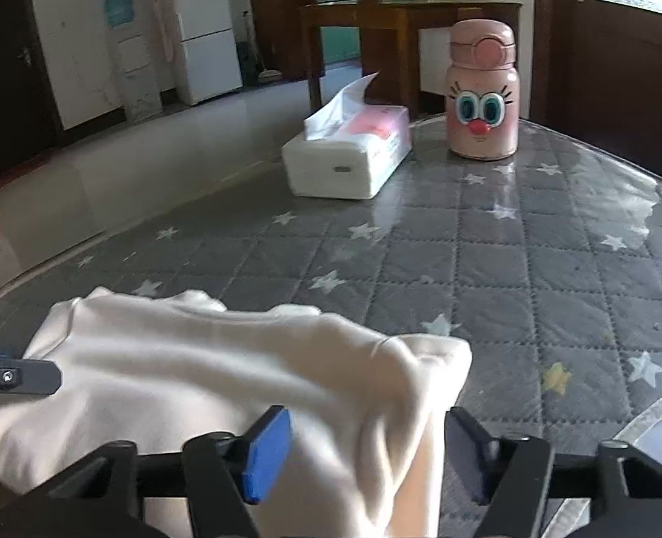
**What distance separates the table near (578, 262) from the camera? I need it in centimeters. Format: JSON**
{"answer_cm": 30.4}

**I'd like to know the distance between the table near (578, 262) and the pink cartoon-face bottle near (481, 93). I need it in centimeters. Format: JSON**
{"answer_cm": 21.3}

**What distance is there between the white tissue box near (347, 153) and pixel (273, 104)? I need it in centimeters. Format: JSON**
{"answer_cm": 319.5}

**The white tissue box near (347, 153) — depth? I need it in centimeters. Format: JSON**
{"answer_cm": 38.7}

**I want to know how far pixel (407, 433) is from the camera. I need it in centimeters. Format: JSON**
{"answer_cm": 17.2}

